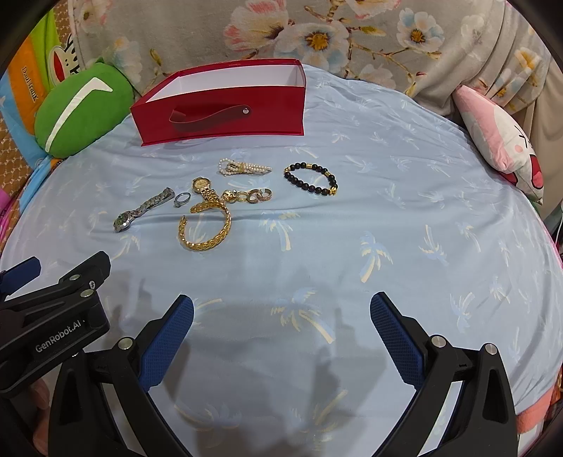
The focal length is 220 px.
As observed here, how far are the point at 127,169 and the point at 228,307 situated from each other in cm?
31.3

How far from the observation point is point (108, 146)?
0.369 meters

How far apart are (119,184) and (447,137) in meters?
0.768

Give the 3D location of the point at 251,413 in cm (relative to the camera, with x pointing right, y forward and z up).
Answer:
(-2.2, 11.7, -12.7)

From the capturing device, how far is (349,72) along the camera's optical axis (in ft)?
1.684

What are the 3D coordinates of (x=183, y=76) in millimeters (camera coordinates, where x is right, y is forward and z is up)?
(-267, 424, 430)

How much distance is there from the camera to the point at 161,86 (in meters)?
0.363

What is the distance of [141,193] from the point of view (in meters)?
0.257

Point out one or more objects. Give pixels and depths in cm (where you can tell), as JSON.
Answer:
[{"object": "open red box", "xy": [225, 112], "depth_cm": 30.5}, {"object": "gold bangle", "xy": [206, 229]}, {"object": "pink plush pillow", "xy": [499, 140]}, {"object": "silver ring", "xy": [183, 199]}, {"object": "gold watch", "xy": [206, 187], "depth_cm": 25.1}, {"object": "dark bead bracelet", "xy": [312, 177]}]

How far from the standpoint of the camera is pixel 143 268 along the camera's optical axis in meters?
0.187

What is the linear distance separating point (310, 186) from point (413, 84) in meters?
0.614

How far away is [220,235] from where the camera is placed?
0.692 ft

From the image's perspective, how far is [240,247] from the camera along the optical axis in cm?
20.6

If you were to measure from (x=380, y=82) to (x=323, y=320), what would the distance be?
722 mm

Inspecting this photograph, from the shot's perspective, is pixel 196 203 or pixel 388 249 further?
pixel 196 203

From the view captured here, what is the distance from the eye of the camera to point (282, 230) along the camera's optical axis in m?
0.220

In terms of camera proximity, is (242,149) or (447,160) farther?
(447,160)

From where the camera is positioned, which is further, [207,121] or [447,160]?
[447,160]
